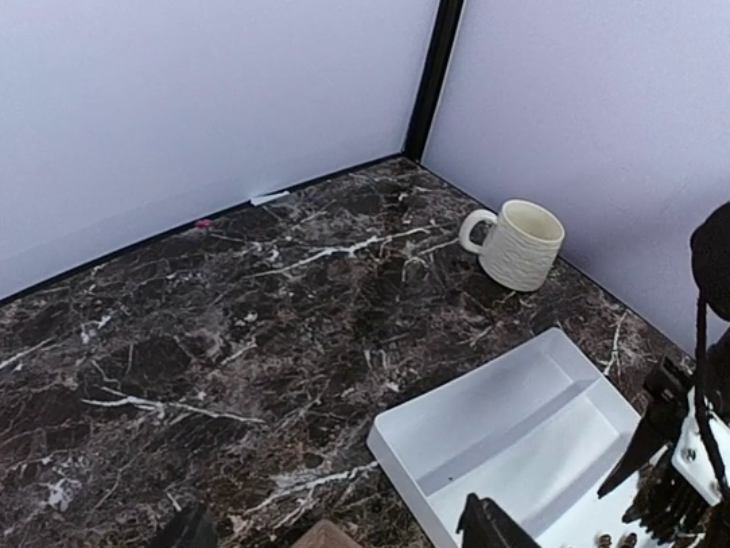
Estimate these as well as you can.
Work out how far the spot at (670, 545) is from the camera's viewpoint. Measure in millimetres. 310 millimetres
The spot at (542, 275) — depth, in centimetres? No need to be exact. 59 centimetres
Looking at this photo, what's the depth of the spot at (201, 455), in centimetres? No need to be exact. 35 centimetres
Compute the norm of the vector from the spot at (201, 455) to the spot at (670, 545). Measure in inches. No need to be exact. 17 inches
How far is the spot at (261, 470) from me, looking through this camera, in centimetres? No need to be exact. 35 centimetres
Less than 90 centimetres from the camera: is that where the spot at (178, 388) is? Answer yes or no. yes
